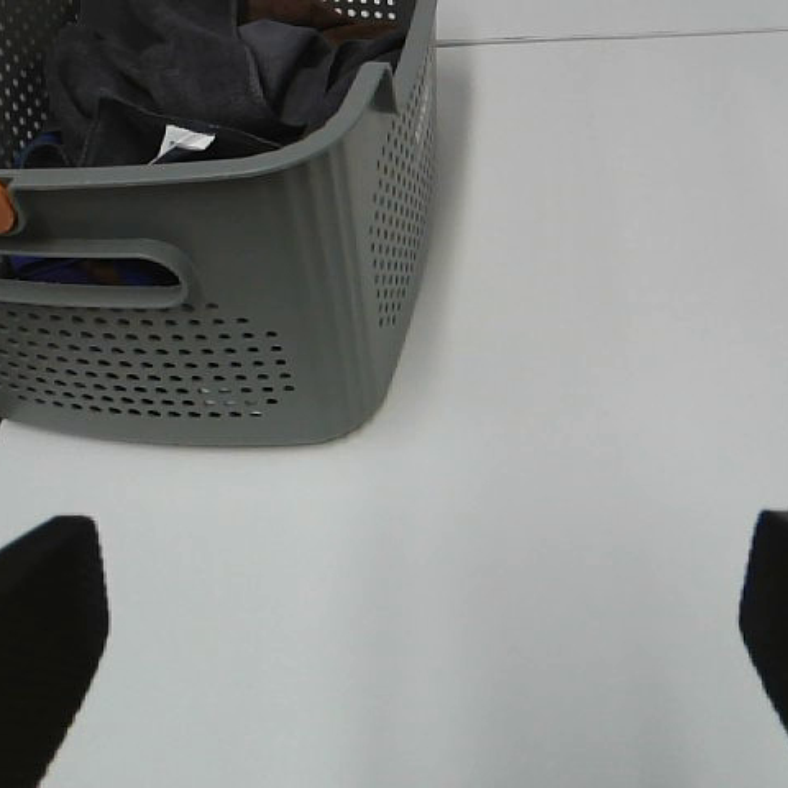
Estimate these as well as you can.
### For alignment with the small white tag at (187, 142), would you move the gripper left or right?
left

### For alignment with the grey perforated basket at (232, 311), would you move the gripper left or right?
left

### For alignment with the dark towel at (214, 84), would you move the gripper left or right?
left

